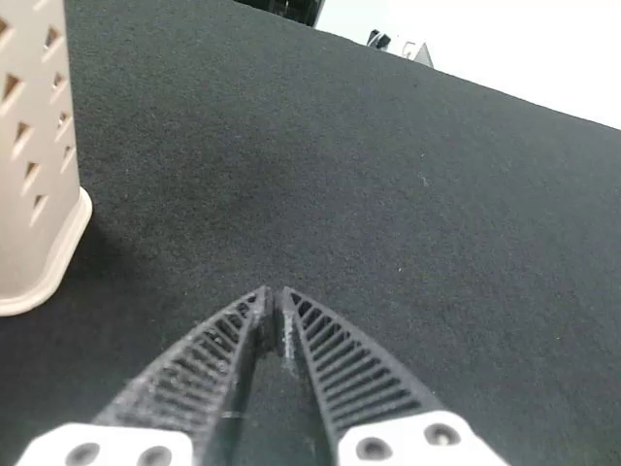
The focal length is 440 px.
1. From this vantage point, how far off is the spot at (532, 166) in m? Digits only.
0.378
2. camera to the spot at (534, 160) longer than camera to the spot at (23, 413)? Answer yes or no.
Yes
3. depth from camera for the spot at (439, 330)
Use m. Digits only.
0.238
